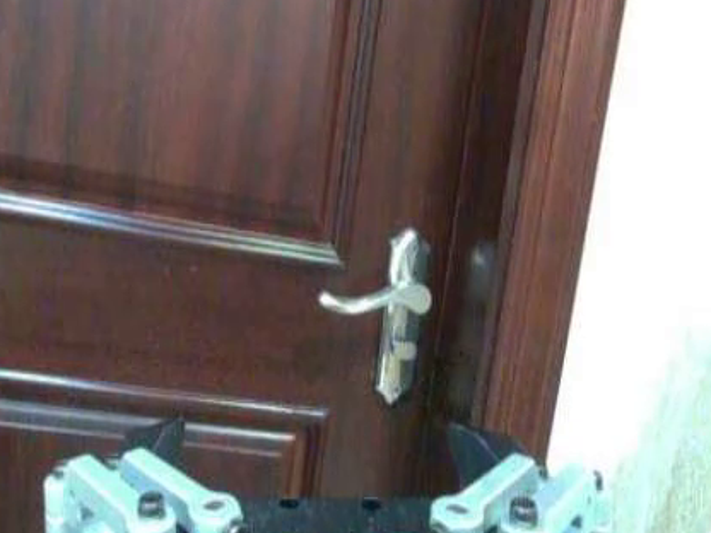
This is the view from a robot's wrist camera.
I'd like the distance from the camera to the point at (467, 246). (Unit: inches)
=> 23.1 in
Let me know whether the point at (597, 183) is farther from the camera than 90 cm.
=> no
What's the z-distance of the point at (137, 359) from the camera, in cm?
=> 56.0 cm
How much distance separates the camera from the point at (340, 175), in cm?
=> 58.9 cm
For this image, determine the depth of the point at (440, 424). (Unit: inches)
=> 23.9 in
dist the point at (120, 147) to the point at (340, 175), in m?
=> 0.227 m
